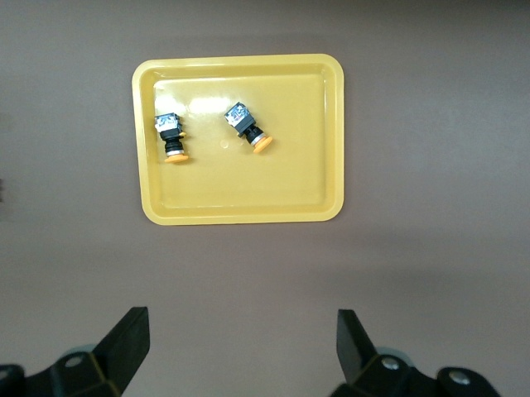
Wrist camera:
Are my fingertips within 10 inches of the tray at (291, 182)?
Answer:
No.
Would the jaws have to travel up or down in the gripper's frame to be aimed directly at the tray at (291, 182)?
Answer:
Up.
